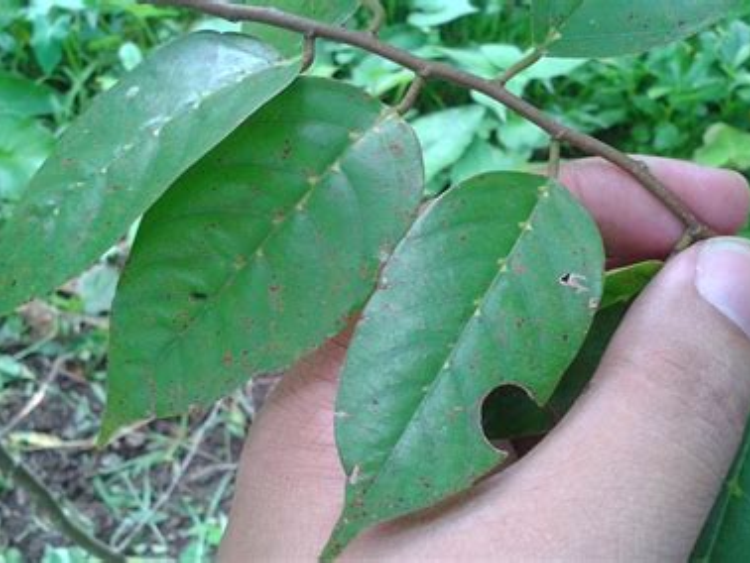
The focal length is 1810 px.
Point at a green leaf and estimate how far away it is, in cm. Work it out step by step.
Pixel: (260, 250)
Opposite edges: (102, 433), (391, 112)
Apparent size = √((391 − 102)² + (433 − 112)²) = 432 px
Actual size ≈ 7.2 cm
Distance = focal length × actual size / apparent size = 1810 × 7.2 / 432 = 30.2 cm
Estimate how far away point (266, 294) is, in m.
0.299
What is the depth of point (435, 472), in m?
0.293
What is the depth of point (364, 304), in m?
0.299
